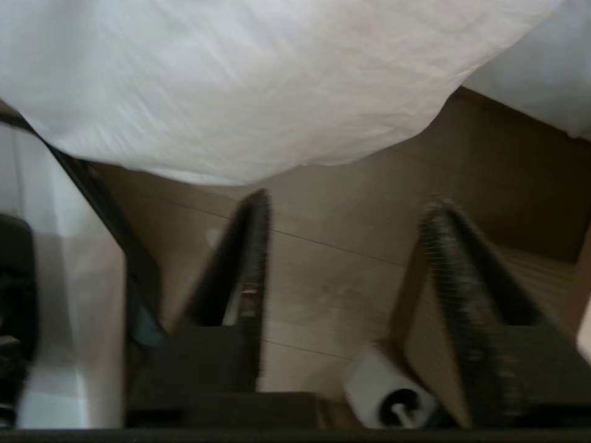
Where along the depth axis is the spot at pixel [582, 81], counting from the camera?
12.3 inches
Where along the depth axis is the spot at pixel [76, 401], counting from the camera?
19.5 inches
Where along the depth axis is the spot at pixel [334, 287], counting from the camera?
29.7 inches
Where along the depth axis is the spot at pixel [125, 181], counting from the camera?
27.0 inches
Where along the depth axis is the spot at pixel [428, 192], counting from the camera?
29.0 inches
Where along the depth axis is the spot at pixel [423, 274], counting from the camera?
29.8 inches
